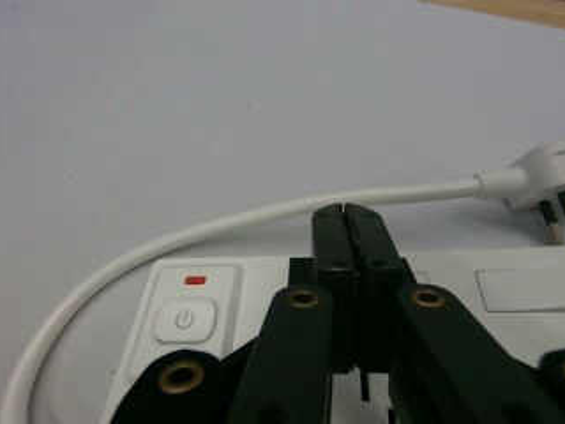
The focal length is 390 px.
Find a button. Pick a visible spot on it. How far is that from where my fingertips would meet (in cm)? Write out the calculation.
Where the fingertips would meet: pixel (340, 234), depth ≈ 11.2 cm
Button: pixel (184, 324), depth ≈ 11.3 cm
Ahead = object depth - fingertip depth = 11.3 - 11.2 = 0.1 cm
Right of the fingertips ≈ -4.6 cm
Down from the fingertips ≈ 2.7 cm
Straight-line distance = sqrt(ahead^2 + right^2 + down^2) = sqrt(0.1^2 + (-4.6)^2 + 2.7^2) = 5.3 cm
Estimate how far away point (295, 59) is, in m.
0.260
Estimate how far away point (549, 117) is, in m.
0.197
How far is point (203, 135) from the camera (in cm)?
21.5
